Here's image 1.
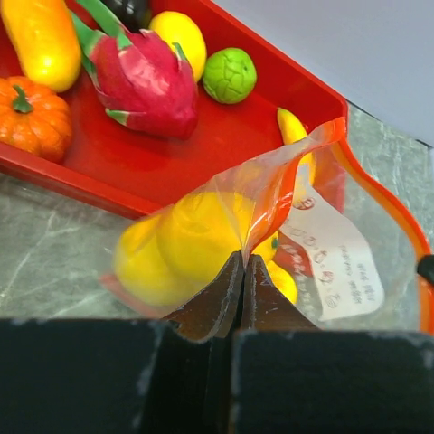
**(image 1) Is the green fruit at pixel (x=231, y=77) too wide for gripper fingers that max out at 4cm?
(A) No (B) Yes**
(B) Yes

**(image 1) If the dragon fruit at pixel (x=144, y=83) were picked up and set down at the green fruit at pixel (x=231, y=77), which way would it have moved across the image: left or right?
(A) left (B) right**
(B) right

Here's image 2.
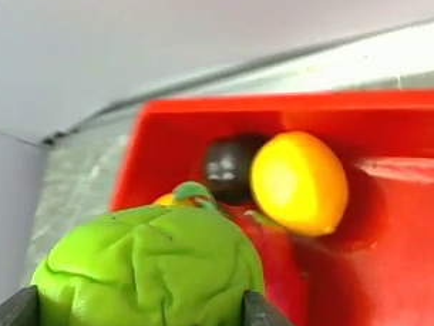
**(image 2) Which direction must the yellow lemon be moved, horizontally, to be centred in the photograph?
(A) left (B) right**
(A) left

